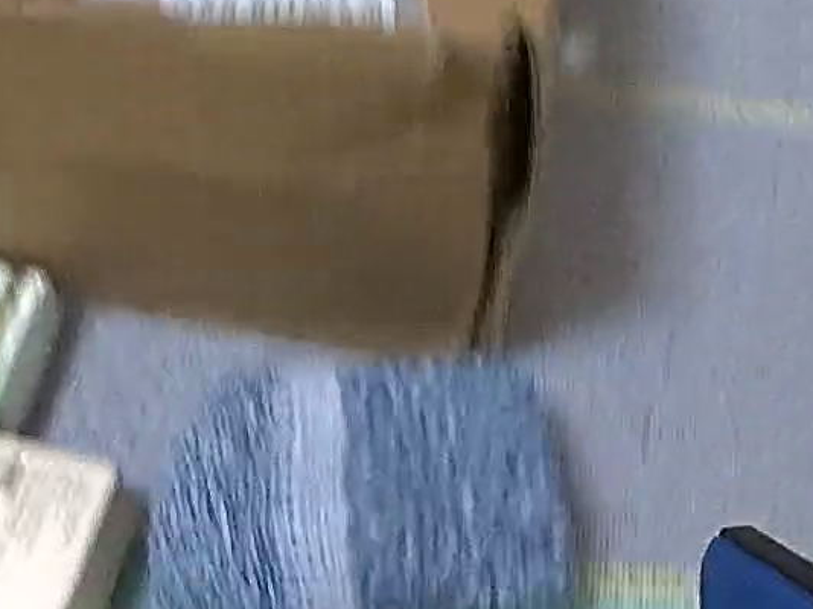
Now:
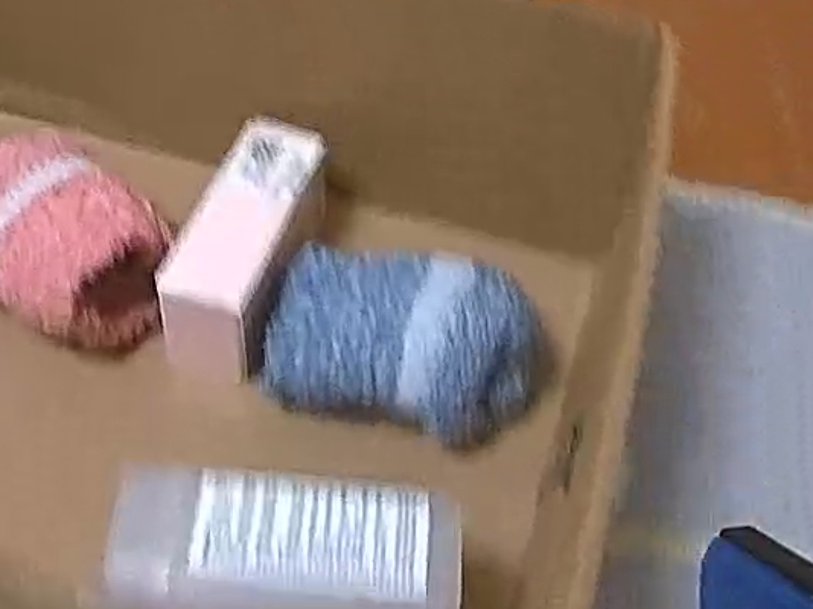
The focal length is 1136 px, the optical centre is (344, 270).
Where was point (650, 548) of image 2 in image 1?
[627, 99]
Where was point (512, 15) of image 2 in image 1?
out of view
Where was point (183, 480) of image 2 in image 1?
out of view
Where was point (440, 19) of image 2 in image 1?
out of view
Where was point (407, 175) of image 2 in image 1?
out of view
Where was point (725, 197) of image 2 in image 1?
out of view
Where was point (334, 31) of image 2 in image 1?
out of view
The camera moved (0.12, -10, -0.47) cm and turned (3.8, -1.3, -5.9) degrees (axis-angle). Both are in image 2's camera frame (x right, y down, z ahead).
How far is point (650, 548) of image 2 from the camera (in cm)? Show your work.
Same point in image 1: (627, 99)
Lens distortion: too large to triangulate
Depth by eye ~ 31.5 cm
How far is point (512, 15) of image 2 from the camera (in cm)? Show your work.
Same point in image 1: out of view, so can't triangulate
Depth by eye ~ 32.5 cm
